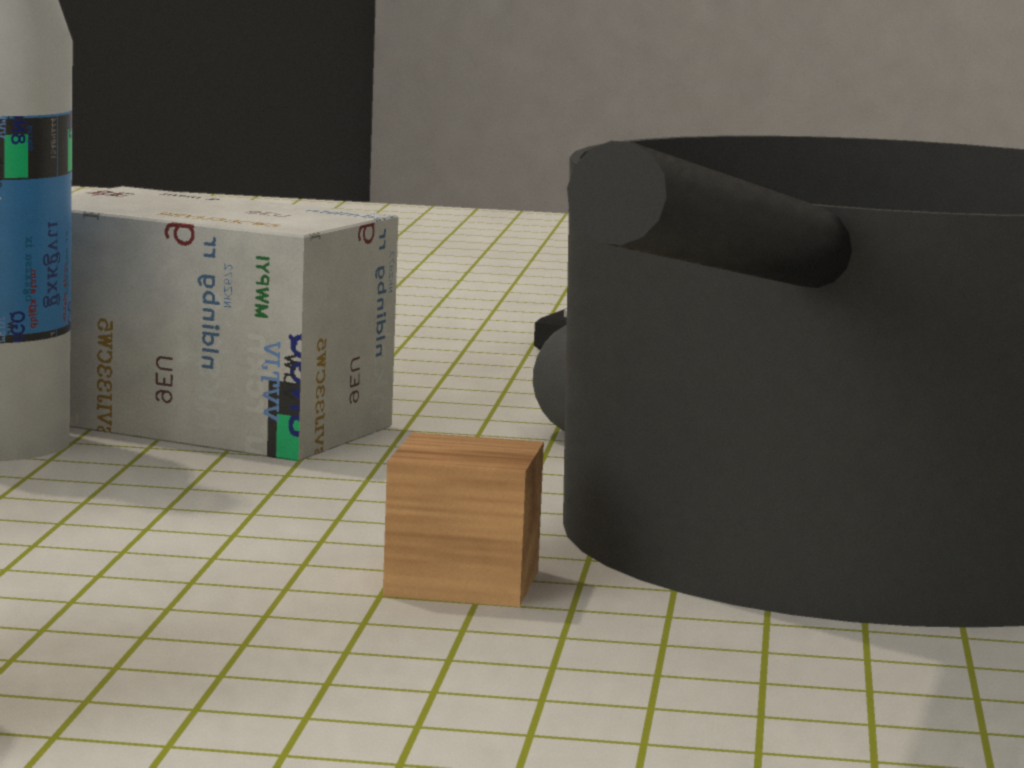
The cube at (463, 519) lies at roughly 712 millimeters from the camera.
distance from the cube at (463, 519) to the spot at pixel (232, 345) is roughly 193 millimeters
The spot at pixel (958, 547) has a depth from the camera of 707 millimeters.
